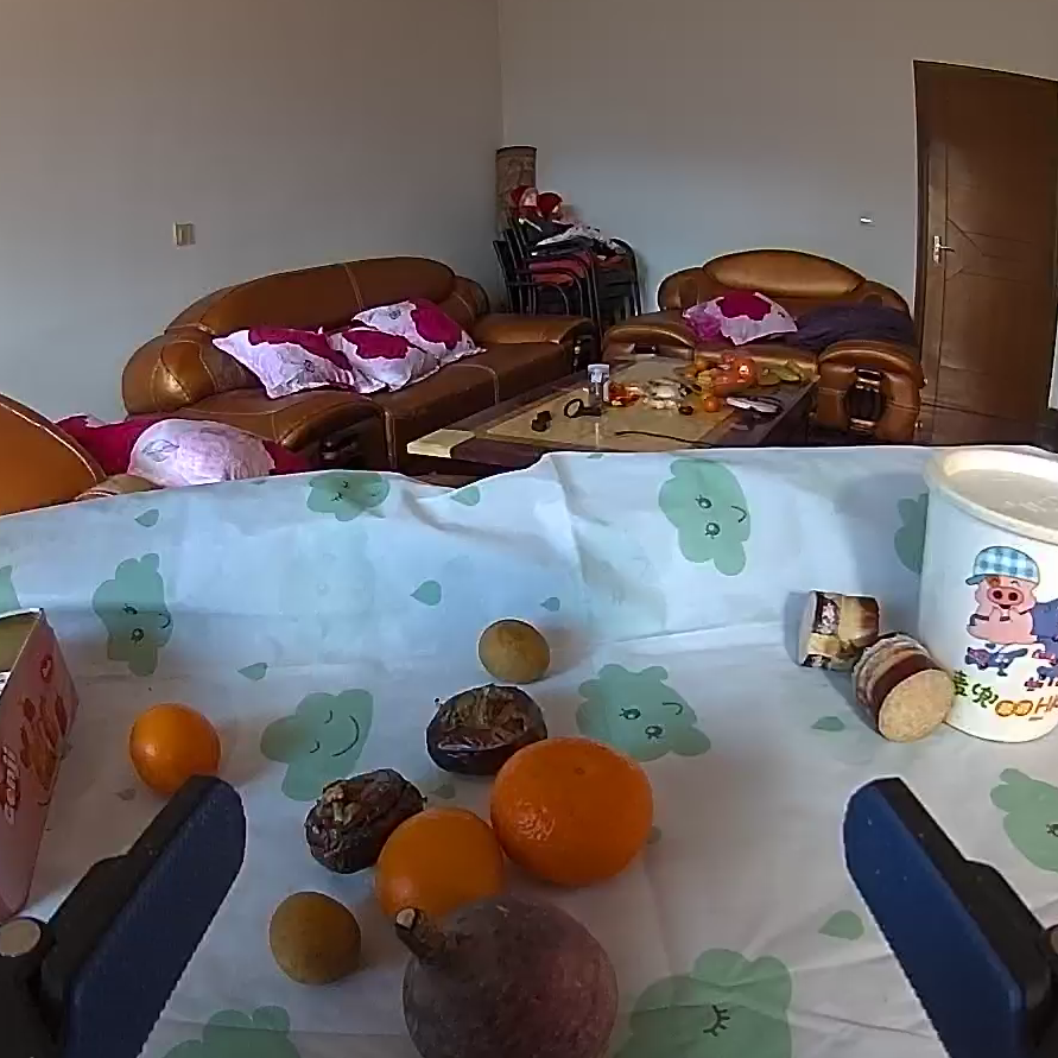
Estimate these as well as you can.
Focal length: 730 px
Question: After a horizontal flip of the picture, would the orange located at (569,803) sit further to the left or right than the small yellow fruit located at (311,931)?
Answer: Left.

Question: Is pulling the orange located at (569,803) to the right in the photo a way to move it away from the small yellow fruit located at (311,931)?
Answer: Yes.

